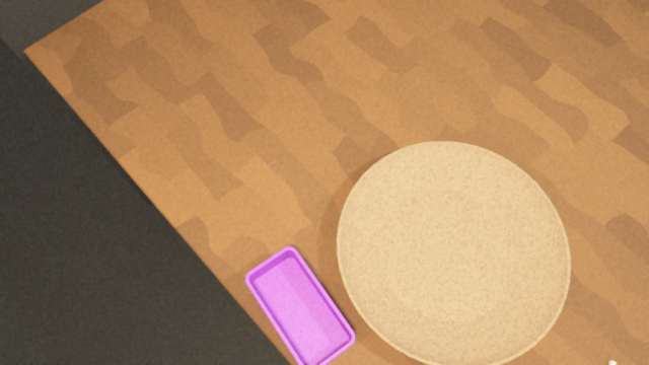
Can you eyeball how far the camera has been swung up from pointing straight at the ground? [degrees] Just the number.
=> 22
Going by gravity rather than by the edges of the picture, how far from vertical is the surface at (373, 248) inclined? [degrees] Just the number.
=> 65
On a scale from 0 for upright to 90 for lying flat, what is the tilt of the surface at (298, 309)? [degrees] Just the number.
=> 90
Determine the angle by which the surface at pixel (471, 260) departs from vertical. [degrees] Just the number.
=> 90
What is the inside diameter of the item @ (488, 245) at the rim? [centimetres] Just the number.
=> 26
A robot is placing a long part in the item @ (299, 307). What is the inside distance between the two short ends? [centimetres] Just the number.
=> 12
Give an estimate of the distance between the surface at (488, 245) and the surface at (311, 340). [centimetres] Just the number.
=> 23
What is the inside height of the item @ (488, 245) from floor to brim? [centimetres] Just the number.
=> 3
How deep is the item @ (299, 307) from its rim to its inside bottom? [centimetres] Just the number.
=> 3
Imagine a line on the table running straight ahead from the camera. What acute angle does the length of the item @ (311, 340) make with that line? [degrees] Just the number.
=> 39
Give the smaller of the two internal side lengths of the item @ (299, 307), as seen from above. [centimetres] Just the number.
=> 6
